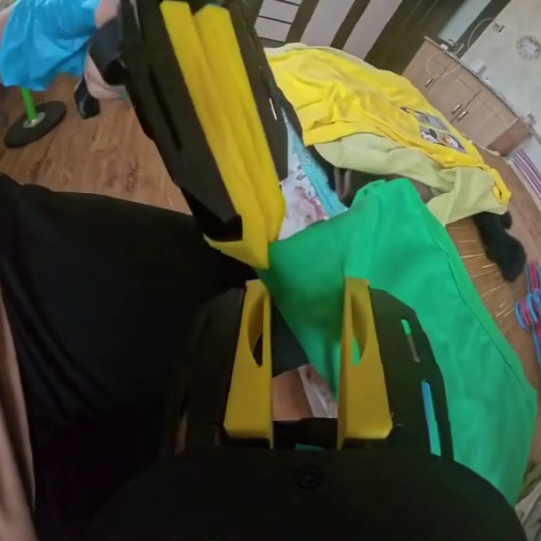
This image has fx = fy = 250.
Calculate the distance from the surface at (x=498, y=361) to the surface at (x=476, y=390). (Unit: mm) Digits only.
99
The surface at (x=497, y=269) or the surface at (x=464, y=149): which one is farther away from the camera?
surface at (x=464, y=149)
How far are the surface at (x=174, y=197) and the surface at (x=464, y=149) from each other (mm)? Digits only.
1133
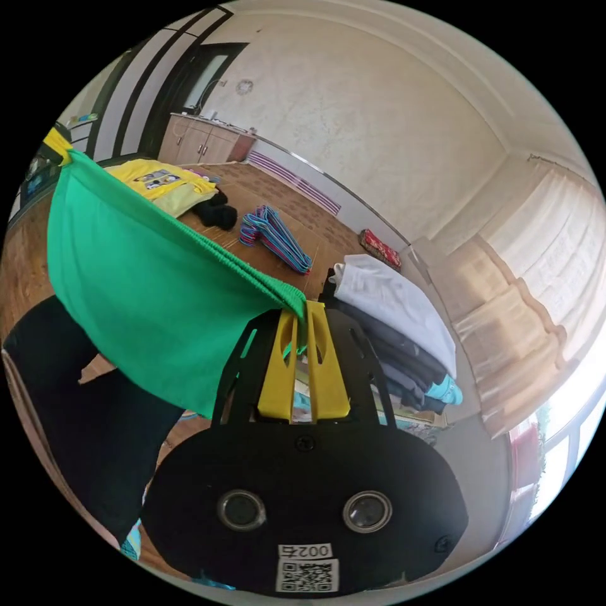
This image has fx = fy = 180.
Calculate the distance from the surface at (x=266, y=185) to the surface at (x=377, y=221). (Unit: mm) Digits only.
1444
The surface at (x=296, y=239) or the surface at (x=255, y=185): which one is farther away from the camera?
surface at (x=255, y=185)
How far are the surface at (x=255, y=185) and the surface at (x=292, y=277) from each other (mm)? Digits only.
1161
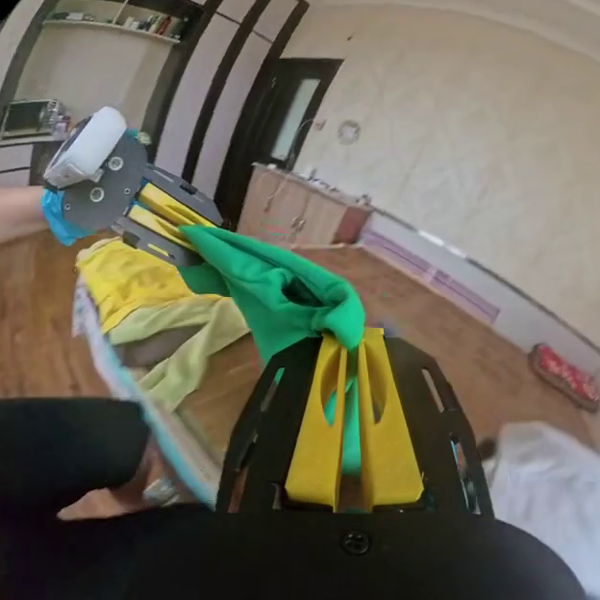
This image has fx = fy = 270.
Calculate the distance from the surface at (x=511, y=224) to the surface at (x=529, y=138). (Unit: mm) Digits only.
771
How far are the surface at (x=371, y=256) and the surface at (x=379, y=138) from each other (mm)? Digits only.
1186
